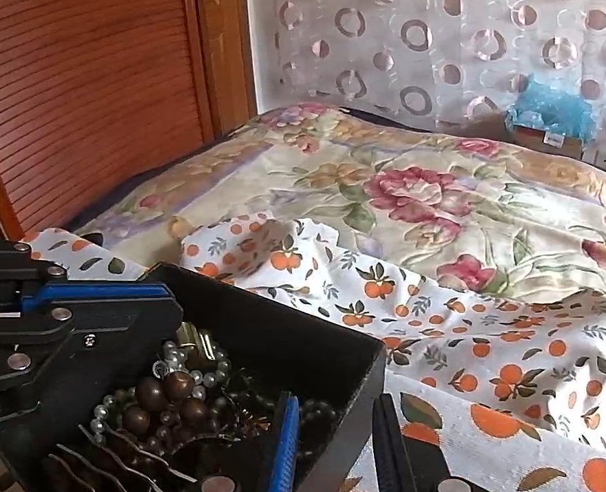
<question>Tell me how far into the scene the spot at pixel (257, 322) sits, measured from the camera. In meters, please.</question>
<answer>Approx. 0.186 m.</answer>
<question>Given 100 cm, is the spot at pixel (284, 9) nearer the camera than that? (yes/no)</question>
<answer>No.</answer>
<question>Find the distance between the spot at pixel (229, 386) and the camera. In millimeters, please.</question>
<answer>Approx. 203 mm.</answer>
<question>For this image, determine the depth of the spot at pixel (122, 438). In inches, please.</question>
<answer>Approx. 6.6 in.</answer>
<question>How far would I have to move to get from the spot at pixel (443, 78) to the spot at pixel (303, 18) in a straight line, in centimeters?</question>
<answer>Approx. 74.9 cm.</answer>
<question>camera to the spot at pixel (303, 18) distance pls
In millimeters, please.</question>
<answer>Approx. 1900 mm.</answer>
